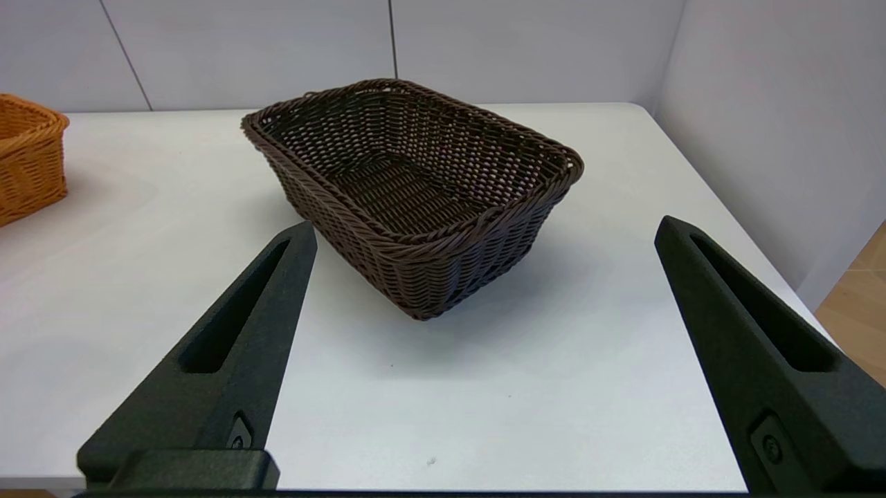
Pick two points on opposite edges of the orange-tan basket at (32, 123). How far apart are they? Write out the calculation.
Physical size ≈ 12.5 cm
Edges: (34, 103), (34, 211)
Size in pixels = 211 − 103 = 108 px
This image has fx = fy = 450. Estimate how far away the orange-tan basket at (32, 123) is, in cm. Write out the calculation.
Depth = focal length × physical size ÷ size in pixels = 450 × 12.5 ÷ 108 = 52.1 cm
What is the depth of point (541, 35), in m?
0.619
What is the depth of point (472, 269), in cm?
33.7
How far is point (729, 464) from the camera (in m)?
0.258
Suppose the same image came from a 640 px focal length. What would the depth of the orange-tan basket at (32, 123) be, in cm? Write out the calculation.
Depth = focal length × physical size ÷ size in pixels = 640 × 12.5 ÷ 108 = 74.1 cm
